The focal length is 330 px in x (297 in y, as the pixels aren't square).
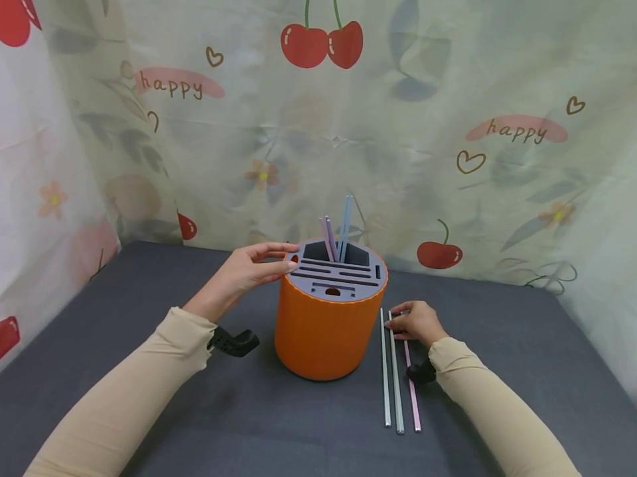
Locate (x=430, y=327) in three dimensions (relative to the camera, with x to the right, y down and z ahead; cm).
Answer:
(17.9, 15.9, 52.6)

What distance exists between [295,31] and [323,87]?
9.9 cm

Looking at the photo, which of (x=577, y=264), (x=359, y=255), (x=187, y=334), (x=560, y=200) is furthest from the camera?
(x=577, y=264)

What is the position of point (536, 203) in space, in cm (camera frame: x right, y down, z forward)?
(43.5, -7.8, 65.3)

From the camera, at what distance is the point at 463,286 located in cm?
78.1

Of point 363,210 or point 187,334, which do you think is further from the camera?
point 363,210

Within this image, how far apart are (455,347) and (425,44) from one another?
51.5cm

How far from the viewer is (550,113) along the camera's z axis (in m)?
0.552

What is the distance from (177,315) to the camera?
38.1 centimetres

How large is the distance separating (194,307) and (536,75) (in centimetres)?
63.3

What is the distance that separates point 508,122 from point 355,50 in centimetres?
29.2

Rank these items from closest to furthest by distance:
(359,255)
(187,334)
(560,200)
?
1. (187,334)
2. (359,255)
3. (560,200)

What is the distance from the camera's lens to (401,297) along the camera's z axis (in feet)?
2.415

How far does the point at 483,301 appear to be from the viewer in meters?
0.742

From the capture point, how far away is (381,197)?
685 mm

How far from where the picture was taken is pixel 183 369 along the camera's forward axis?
37.1 cm

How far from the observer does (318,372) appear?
506 mm

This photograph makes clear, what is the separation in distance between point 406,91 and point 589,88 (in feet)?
0.958

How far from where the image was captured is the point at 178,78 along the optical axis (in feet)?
1.797

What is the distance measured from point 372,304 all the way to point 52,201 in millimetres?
521

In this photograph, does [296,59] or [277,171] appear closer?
[296,59]

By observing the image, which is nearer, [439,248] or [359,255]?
[359,255]

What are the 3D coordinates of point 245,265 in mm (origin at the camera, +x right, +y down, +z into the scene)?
(-94, 38, 426)
